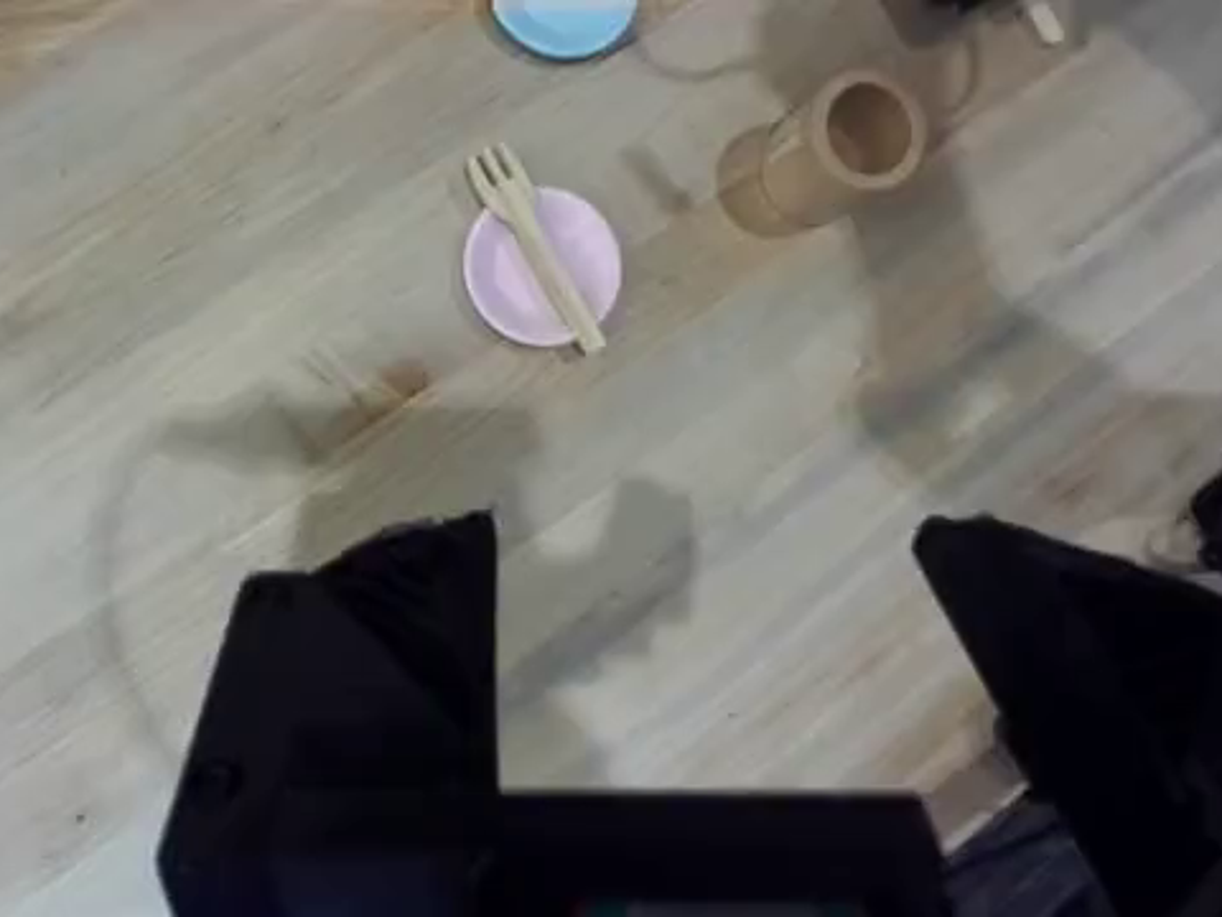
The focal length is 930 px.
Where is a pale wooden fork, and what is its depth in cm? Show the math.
Position in the image: (495, 169)
Endpoints: (484, 152), (595, 352)
Size in pixels = √((595 − 484)² + (352 − 152)²) = 229 px
Physical size ≈ 11.2 cm
Distance = focal length × physical size / size in pixels = 930 × 11.2 / 229 = 45.5 cm
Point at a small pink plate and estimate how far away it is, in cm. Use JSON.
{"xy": [500, 284], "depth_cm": 45.9}
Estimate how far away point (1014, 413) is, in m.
0.51
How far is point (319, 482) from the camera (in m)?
0.45
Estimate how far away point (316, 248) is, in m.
0.45
